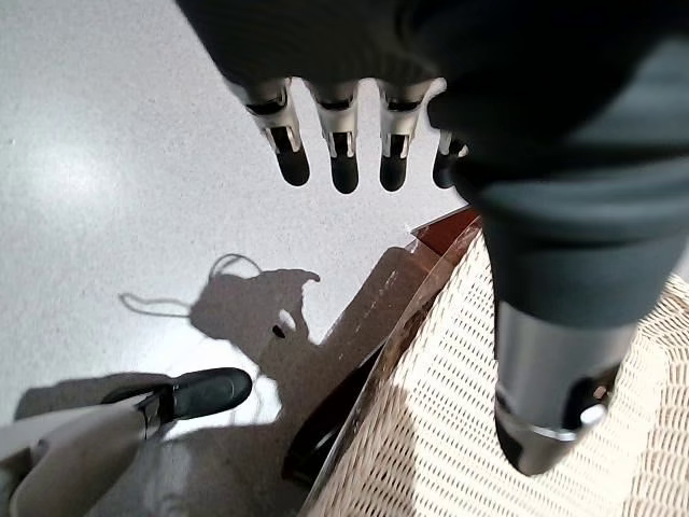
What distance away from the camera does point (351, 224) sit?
639 millimetres

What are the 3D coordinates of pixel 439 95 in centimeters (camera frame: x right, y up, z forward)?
(1.6, 3.4, 6.5)

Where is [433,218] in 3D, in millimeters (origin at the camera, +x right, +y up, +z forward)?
(167, 122, 704)

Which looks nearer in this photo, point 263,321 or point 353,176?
point 353,176

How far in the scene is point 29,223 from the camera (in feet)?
1.59

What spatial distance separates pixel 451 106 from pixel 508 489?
331 millimetres

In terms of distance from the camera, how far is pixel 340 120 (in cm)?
14.6

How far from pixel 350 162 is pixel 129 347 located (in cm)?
48.2

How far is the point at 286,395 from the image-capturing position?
1.799ft

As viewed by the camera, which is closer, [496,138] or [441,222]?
[496,138]

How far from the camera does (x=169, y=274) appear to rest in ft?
1.73

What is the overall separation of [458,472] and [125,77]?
73.6 centimetres

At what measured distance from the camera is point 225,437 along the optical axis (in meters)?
0.51

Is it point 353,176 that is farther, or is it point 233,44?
point 353,176

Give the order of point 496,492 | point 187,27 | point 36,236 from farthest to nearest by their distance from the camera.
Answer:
point 187,27 > point 36,236 > point 496,492

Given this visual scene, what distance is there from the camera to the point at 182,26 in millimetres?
619

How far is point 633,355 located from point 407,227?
40.8 cm

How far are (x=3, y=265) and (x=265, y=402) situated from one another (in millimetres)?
412

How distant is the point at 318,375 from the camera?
569mm

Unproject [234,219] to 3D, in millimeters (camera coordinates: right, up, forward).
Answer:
(-201, 97, 573)

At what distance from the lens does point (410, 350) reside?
0.24 metres

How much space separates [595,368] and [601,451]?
366 millimetres

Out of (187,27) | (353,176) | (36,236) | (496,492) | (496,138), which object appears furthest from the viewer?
(187,27)
